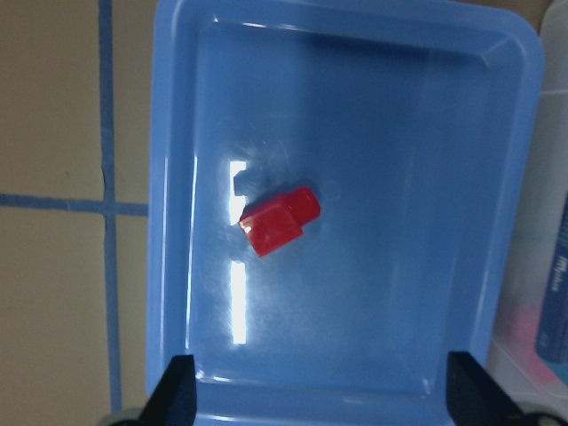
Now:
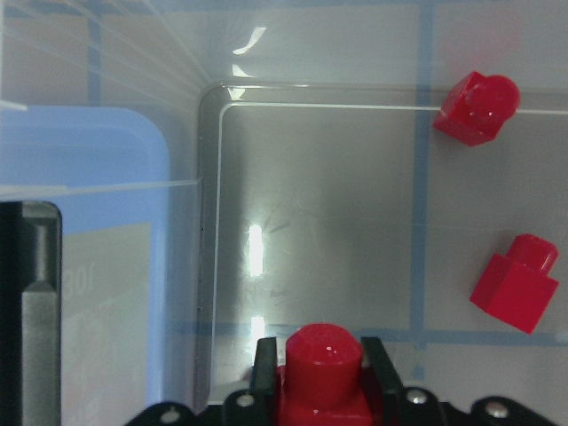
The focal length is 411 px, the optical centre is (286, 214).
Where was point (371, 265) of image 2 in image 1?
out of view
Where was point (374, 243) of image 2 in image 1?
out of view
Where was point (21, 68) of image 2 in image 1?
out of view
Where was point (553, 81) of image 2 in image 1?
out of view
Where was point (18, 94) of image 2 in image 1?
out of view
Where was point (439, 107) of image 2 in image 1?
out of view
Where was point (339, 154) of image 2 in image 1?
out of view
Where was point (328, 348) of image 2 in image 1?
on the gripper
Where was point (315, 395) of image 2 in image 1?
on the gripper
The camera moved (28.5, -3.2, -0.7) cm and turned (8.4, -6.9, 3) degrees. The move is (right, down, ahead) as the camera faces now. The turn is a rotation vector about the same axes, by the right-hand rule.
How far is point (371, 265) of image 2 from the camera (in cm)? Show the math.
Same point in image 1: out of view, so can't triangulate
Estimated depth ≈ 29.4 cm
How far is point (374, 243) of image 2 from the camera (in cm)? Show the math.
Same point in image 1: out of view, so can't triangulate
Estimated depth ≈ 29.2 cm
